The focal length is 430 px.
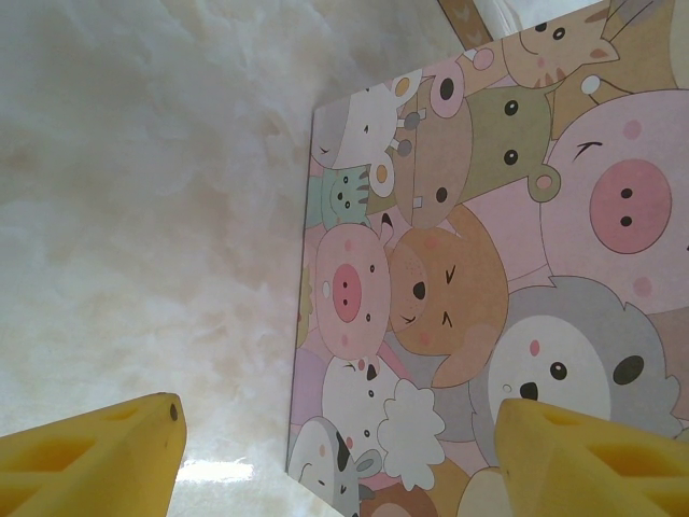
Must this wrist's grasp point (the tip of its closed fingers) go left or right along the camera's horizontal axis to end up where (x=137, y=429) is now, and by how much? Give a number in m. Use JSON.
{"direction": "left", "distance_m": 0.036}

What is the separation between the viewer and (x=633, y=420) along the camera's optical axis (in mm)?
115

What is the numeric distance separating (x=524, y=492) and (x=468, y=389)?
75 millimetres

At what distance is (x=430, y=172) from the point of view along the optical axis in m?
0.173

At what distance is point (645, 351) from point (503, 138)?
0.081 metres

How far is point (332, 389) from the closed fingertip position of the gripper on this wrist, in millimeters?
126

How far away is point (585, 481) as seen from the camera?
0.203 feet

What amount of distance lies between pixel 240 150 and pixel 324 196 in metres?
0.049

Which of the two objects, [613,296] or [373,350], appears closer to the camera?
[613,296]

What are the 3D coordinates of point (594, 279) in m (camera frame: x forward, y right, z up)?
(0.124, 0.076, -0.005)

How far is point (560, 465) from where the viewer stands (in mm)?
69

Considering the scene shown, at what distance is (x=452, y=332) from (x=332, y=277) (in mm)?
78

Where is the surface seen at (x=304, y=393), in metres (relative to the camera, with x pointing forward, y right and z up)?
(0.234, -0.018, -0.073)

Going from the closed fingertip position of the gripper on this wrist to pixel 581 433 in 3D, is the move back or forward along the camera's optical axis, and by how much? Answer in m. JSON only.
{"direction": "back", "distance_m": 0.021}

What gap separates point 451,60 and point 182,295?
155 mm

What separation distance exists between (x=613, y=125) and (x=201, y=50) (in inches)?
6.85

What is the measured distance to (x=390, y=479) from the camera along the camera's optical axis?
0.602ft

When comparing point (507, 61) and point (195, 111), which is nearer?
point (507, 61)

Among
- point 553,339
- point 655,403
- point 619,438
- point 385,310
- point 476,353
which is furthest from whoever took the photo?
point 385,310

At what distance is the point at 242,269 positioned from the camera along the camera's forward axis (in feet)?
0.714

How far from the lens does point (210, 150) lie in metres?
0.203

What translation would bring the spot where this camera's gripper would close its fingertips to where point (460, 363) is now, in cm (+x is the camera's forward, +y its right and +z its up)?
(6.4, 4.5, -0.4)

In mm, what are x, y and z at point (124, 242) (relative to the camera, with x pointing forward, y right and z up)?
(180, -91, 8)

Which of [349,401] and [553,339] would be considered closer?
[553,339]

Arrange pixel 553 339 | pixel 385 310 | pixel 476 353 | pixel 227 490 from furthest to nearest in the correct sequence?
pixel 227 490 > pixel 385 310 > pixel 476 353 > pixel 553 339

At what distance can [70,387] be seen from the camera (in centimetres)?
16.9

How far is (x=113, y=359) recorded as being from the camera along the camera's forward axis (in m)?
0.179
